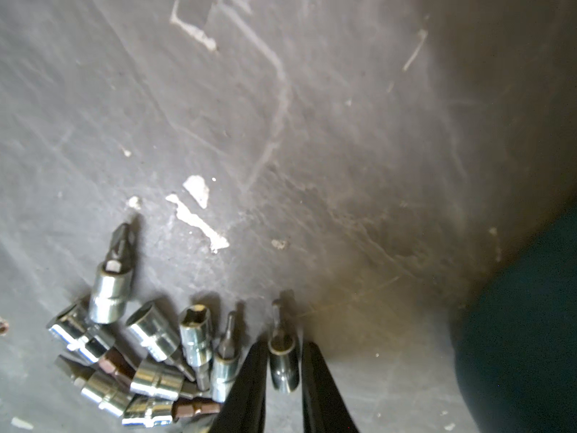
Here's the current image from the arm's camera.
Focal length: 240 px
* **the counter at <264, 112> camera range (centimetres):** 7
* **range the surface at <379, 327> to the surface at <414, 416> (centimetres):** 5
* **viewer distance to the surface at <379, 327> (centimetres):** 9
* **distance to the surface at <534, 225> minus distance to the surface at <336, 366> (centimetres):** -2
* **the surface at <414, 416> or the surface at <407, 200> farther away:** surface at <414, 416>
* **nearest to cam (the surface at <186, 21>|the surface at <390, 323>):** surface at <186, 21>
